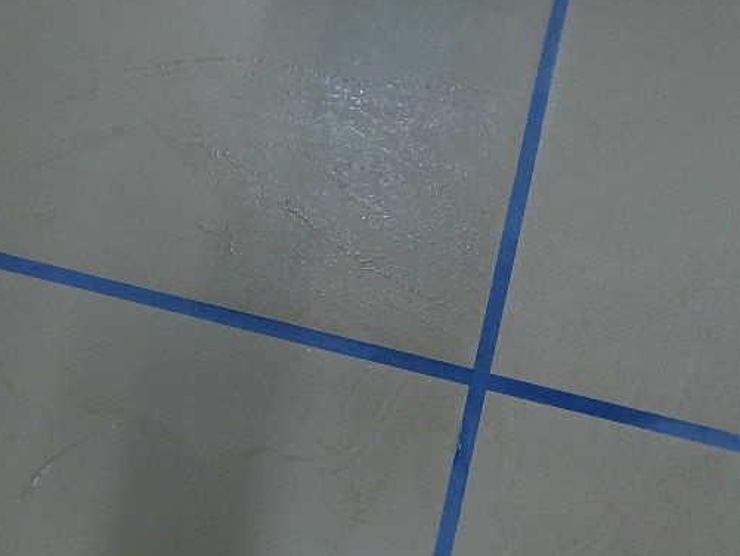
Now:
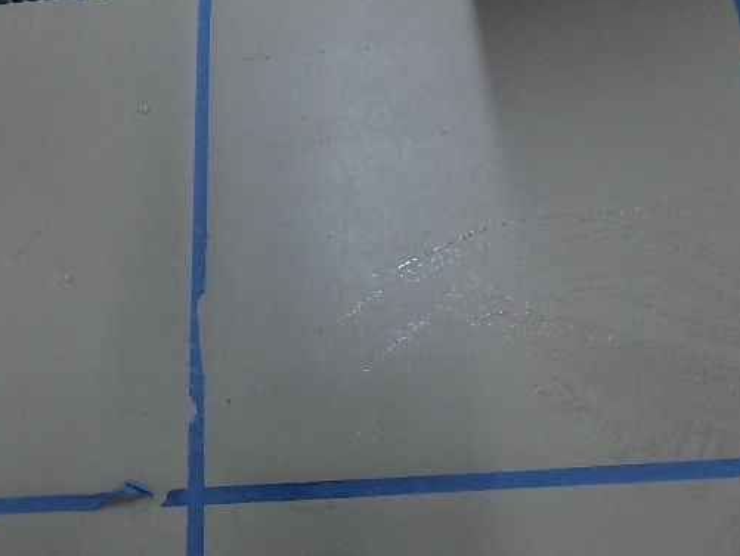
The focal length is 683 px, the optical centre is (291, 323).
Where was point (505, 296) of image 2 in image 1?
[210, 129]
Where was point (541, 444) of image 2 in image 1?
[180, 272]
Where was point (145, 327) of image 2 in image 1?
out of view
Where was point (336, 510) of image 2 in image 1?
out of view
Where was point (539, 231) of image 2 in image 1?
[270, 76]
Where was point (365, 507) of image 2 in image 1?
[2, 279]
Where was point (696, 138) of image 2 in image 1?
[464, 31]
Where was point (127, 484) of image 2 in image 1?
out of view
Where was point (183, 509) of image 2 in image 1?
out of view
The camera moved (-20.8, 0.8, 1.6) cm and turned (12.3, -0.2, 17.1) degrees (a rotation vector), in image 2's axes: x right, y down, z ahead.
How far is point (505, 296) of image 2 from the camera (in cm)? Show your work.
Match in image 1: (210, 129)
Lens distortion: small
Without the rotation = (210, 129) rotated by (-12.3, 0.2, -17.1) degrees = (185, 309)
Disparity in x = 185 - 505 = -320 px
Pixels from centre = 185 - 291 = -106 px
Depth = (focal length * move right - pixels from centre * move ahead) / disparity = (683 * (-20.8) - (-106) * 1.6) / (-320) = (-14206.4 - (-169.6)) / (-320) = -14036.8 / (-320) = 43.9 cm
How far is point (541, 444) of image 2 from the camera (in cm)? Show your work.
Match in image 1: (180, 272)
Lens distortion: small
Without the rotation = (180, 272) rotated by (-12.3, 0.2, -17.1) degrees = (193, 452)
Disparity in x = 193 - 541 = -348 px
Pixels from centre = 193 - 291 = -98 px
Depth = (focal length * move right - pixels from centre * move ahead) / disparity = (683 * (-20.8) - (-98) * 1.6) / (-348) = (-14206.4 - (-156.8)) / (-348) = -14049.6 / (-348) = 40.4 cm
